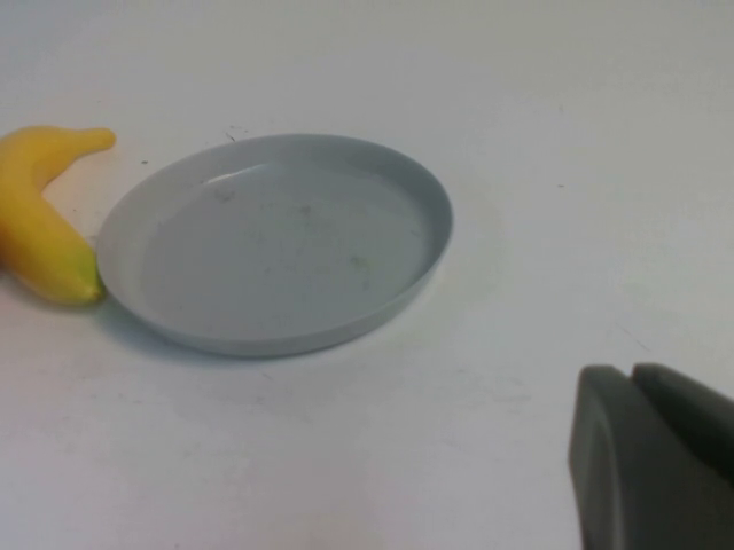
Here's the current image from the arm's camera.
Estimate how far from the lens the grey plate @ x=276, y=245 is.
39.7 cm
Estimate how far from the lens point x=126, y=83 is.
57.7 cm
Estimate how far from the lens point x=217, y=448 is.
29.4 cm
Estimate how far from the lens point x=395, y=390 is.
31.5 cm
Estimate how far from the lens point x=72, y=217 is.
43.0 cm
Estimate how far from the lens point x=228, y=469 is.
28.6 cm
